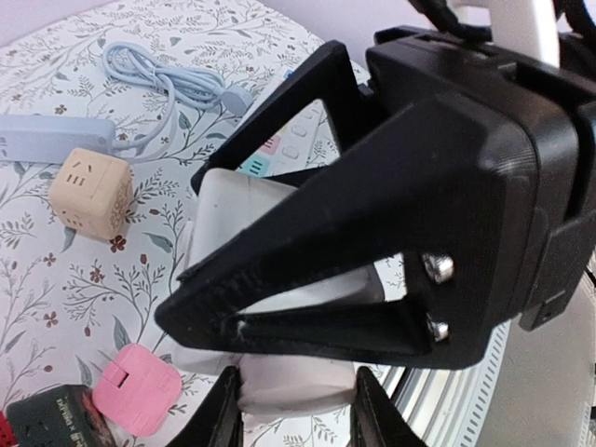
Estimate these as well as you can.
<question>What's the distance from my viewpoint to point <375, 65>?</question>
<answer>81 millimetres from the camera.</answer>
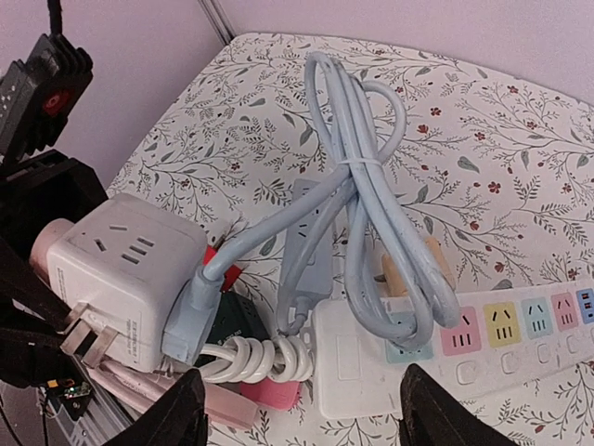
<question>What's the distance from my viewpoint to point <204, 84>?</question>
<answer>601 millimetres from the camera.</answer>
